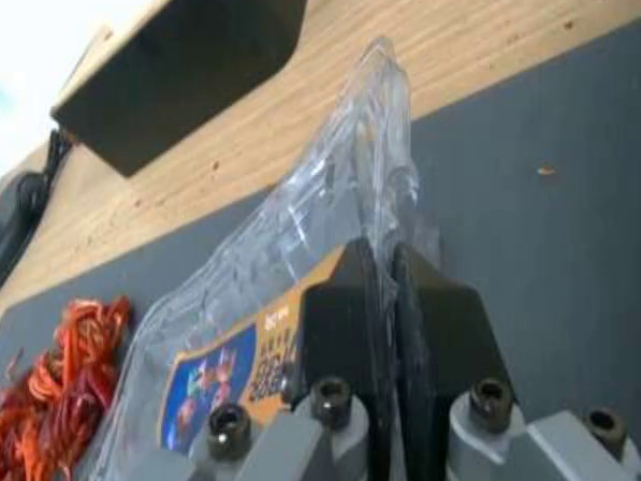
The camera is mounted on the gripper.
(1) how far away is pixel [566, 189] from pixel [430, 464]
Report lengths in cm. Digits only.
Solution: 13.0
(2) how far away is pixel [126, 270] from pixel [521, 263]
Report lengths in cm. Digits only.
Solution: 32.2
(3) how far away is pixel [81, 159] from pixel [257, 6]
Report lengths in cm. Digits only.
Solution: 36.9
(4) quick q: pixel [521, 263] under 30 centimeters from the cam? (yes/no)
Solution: yes
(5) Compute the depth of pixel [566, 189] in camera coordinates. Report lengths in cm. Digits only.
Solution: 19.3
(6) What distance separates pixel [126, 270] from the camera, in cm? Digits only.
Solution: 41.9
